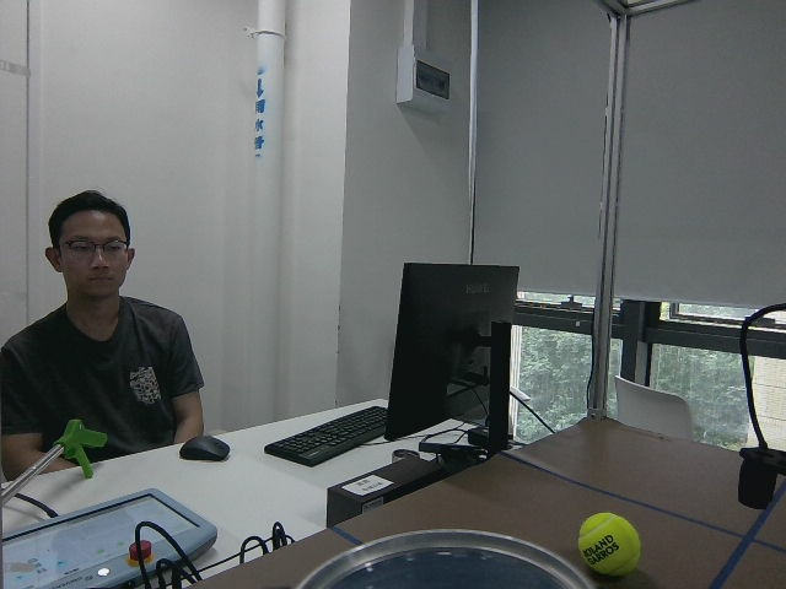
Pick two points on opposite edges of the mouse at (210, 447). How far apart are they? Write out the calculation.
Actual span ≈ 9.9 cm
Endpoints: (182, 446), (229, 449)
Apparent span = sqrt((229 - 182)^2 + (449 - 446)^2) = 47 px
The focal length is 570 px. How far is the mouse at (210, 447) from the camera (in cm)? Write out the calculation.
Distance = focal length * actual span / apparent span = 570 * 9.9 / 47 = 120.1 cm
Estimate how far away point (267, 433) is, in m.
1.40
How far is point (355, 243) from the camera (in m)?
2.41
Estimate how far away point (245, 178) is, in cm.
256.2
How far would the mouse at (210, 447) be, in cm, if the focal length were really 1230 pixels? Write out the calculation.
Distance = focal length * actual span / apparent span = 1230 * 9.9 / 47 = 259.1 cm
